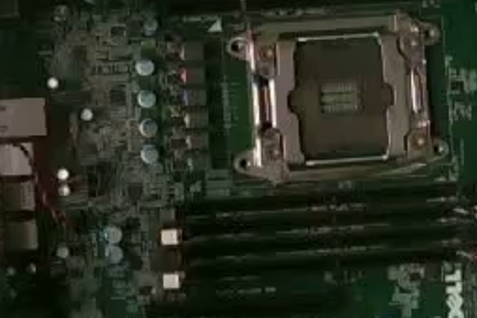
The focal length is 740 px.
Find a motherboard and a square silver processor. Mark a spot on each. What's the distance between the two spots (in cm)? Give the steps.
Motherboard: at (310, 147), depth ≈ 35.2 cm
Square silver processor: at (338, 98), depth ≈ 35.3 cm
Offset across the image ≈ 2.7 cm
Depth offset = 35.3 - 35.2 = 0.1 cm
Straight-line distance = √(offset across the image² + depth offset²) = √(2.7² + 0.1²) = 2.7 cm
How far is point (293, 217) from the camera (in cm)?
35.3
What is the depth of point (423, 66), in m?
0.353
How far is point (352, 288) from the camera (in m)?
0.355
